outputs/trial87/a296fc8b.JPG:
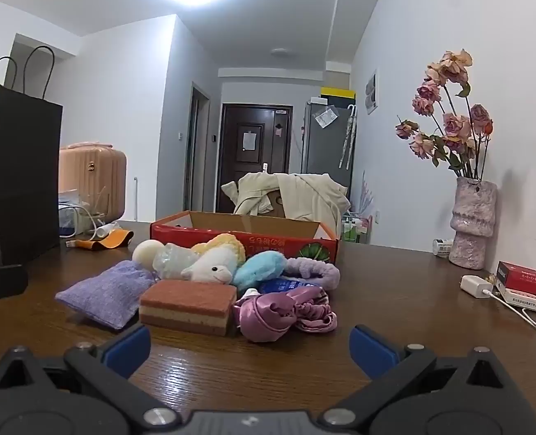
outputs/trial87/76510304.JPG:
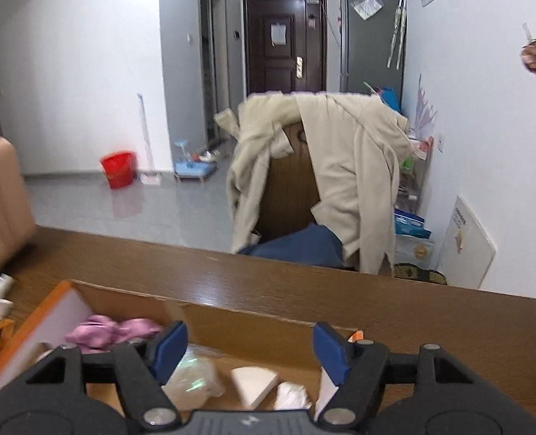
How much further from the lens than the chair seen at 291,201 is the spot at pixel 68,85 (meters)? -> approx. 1.49 m
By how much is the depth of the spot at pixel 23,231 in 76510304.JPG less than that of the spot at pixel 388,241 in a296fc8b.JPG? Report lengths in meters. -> 1.26 m
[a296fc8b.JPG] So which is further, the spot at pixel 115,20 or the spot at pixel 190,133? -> the spot at pixel 190,133
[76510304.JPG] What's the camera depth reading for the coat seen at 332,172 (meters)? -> approx. 0.85 m
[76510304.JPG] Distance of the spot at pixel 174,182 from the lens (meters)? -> approx. 2.71 m
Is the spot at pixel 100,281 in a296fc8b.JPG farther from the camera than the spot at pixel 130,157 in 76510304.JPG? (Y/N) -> N
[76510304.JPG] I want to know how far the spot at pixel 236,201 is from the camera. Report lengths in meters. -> approx. 0.97 m
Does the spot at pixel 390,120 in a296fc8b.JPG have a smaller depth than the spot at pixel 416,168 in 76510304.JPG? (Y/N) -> N
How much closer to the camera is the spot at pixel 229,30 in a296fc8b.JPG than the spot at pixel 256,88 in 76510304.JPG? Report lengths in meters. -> 1.04 m
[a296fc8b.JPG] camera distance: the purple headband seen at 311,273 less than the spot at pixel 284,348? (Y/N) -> N
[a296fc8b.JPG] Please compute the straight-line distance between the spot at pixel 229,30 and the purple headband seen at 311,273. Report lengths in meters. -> approx. 3.72 m
